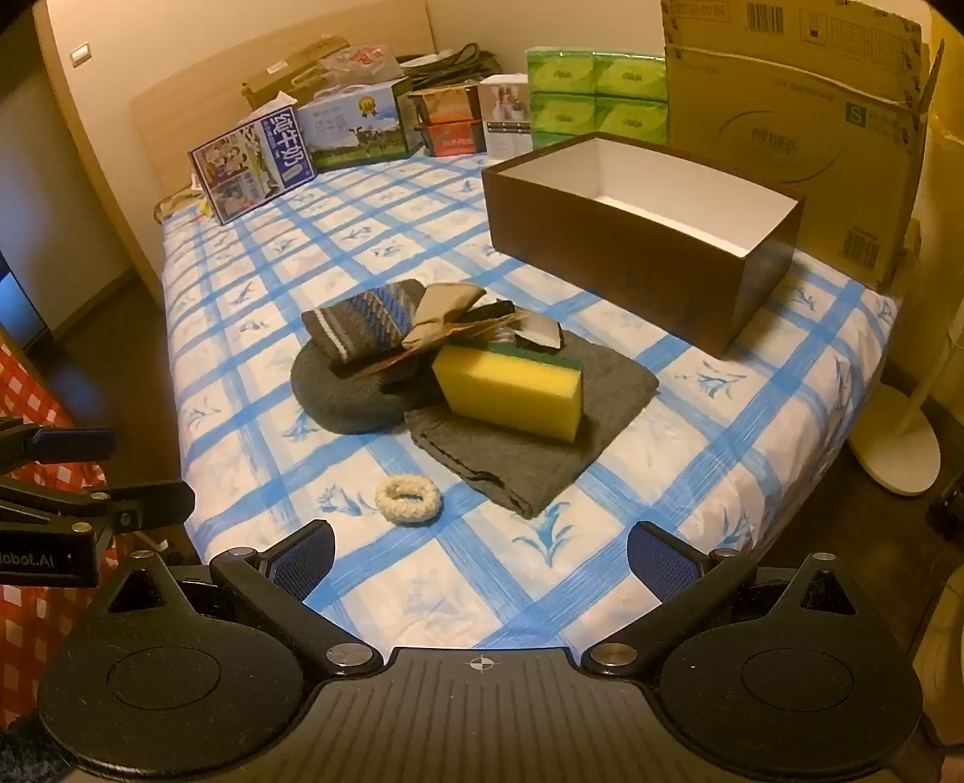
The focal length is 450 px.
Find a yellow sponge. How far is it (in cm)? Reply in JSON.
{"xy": [500, 384], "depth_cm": 33.2}
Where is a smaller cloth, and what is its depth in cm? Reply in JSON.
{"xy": [366, 324], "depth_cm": 44.7}
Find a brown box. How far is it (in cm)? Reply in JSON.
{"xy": [687, 243], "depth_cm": 35.4}
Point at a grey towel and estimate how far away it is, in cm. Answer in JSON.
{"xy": [520, 468], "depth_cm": 34.5}
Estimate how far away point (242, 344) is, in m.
0.54
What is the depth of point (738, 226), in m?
0.51
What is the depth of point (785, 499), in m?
0.34
